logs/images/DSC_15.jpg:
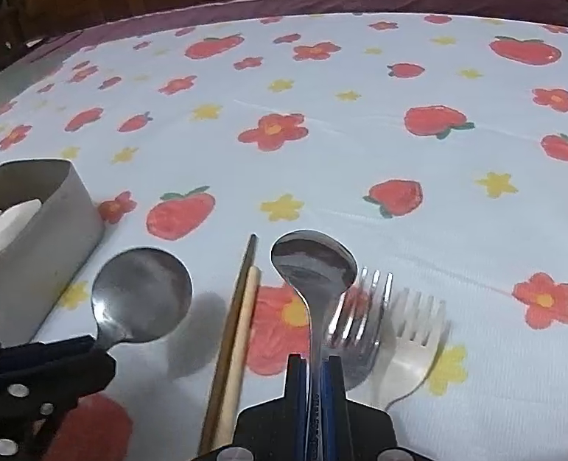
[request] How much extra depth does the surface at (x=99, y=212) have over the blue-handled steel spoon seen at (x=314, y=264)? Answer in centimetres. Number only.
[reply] 17.7
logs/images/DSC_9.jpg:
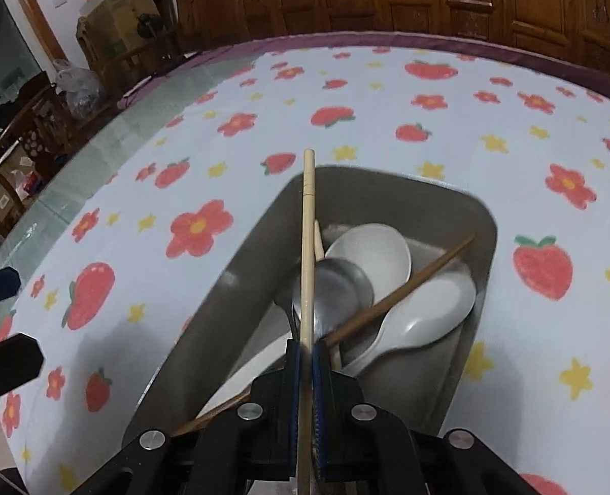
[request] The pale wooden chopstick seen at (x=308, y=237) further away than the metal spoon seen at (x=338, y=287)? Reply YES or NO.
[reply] NO.
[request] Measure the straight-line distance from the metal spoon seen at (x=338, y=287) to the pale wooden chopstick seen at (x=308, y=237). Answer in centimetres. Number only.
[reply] 4.5
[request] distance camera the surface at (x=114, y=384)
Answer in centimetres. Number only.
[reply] 18.9
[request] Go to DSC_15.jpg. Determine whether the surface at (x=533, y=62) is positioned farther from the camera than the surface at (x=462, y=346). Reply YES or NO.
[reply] YES.
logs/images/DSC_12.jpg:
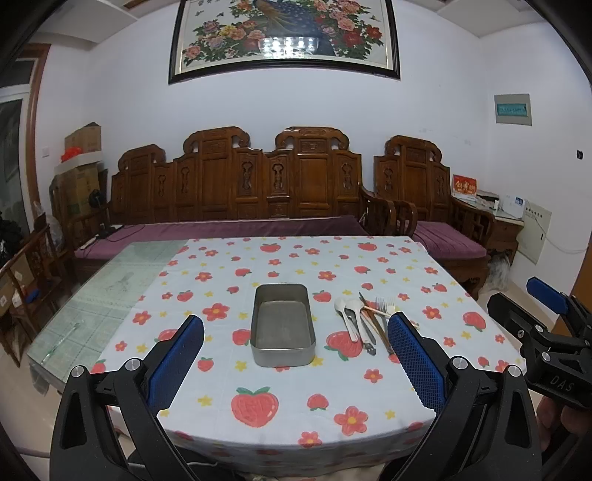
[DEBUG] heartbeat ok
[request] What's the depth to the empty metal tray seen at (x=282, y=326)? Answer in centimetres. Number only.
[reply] 49.7
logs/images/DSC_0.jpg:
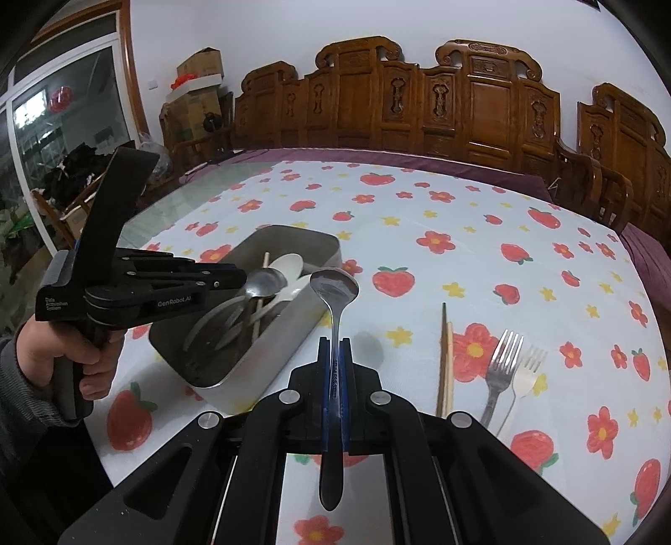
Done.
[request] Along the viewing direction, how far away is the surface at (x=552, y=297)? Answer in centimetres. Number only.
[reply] 24.1
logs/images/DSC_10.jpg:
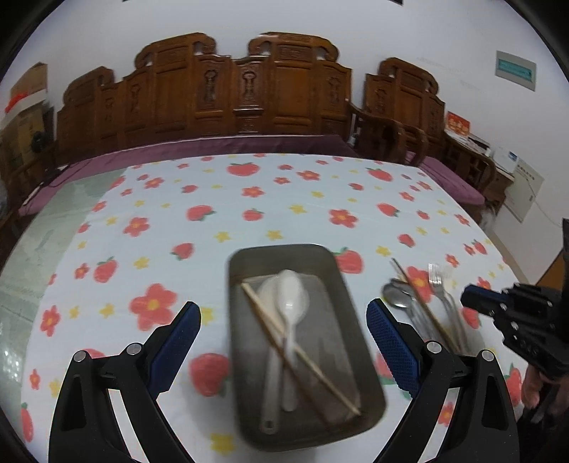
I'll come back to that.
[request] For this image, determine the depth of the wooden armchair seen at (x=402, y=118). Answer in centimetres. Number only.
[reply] 113.3
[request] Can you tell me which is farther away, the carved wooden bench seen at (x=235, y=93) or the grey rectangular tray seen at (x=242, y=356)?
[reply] carved wooden bench
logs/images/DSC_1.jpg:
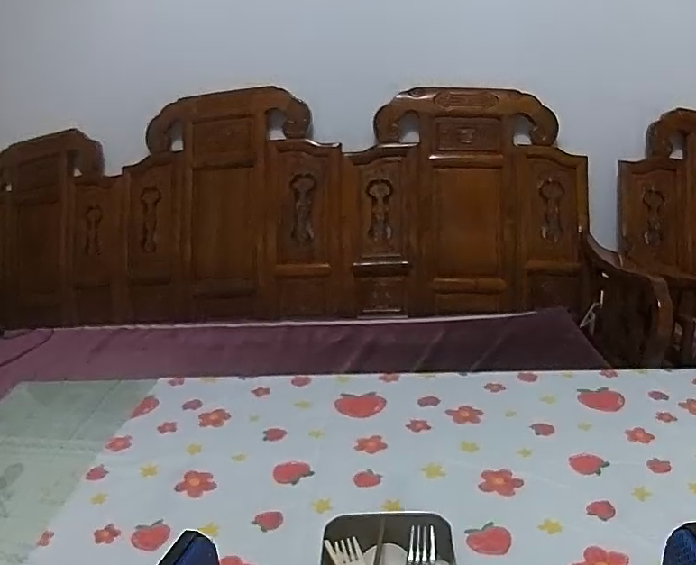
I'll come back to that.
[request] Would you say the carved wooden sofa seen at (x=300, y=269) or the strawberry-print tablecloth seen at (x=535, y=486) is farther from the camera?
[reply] carved wooden sofa
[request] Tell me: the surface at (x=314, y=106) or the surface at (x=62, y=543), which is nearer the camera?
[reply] surface at (x=62, y=543)
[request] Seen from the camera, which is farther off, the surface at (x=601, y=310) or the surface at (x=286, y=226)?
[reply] surface at (x=286, y=226)
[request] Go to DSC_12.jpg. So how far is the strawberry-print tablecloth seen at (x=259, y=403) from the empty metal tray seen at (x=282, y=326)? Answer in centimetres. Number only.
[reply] 20.0
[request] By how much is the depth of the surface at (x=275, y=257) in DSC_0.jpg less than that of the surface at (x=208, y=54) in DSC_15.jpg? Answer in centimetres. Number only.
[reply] 20.3
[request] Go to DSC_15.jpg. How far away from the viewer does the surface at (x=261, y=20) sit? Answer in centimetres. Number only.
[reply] 61.3
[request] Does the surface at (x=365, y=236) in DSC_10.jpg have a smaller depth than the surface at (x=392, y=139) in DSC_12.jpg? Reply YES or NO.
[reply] YES.
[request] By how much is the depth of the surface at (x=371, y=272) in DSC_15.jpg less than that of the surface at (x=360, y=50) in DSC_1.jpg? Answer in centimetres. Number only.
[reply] 130.9
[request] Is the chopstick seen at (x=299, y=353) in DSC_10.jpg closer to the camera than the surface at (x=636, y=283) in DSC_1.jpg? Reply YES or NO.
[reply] YES.
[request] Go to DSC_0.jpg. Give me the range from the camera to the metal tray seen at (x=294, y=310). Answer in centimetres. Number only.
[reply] 21.9
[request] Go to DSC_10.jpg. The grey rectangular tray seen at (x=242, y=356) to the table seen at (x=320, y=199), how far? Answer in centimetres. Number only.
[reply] 33.1
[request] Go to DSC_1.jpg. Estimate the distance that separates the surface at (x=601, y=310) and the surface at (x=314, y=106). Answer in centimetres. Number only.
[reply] 99.3
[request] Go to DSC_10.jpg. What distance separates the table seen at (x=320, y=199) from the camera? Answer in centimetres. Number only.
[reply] 43.5
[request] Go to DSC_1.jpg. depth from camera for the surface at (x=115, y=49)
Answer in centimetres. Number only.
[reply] 161.2
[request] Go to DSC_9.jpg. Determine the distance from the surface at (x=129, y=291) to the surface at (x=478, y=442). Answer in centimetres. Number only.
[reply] 27.4
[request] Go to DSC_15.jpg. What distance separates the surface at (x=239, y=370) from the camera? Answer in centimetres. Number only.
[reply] 20.3
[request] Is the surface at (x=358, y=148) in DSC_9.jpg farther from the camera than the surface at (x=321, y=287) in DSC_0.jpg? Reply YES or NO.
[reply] YES.
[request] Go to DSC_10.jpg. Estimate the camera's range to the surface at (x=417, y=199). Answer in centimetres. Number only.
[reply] 49.0
